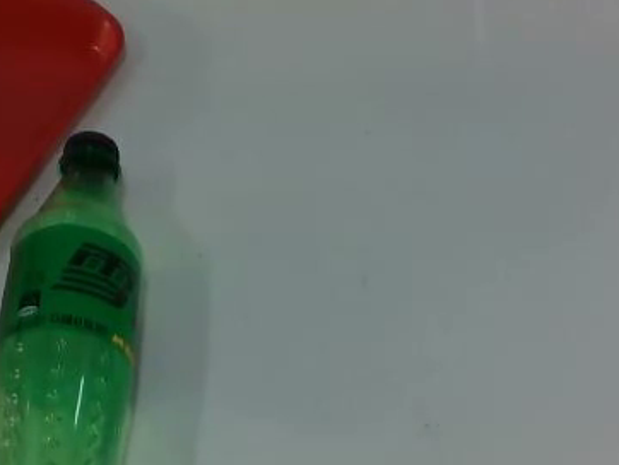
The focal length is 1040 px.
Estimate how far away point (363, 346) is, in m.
0.49
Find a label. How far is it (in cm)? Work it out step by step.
Position in the image: (74, 277)
Edge pixels: (6, 278), (137, 298)
Apparent span = sqrt((137 - 6)^2 + (298 - 278)^2) = 133 px
True span ≈ 5.8 cm
Distance from the camera = focal length * true span / apparent span = 1040 * 5.8 / 133 = 45.4 cm
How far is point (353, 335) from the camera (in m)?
0.50
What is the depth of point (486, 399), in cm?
47.0
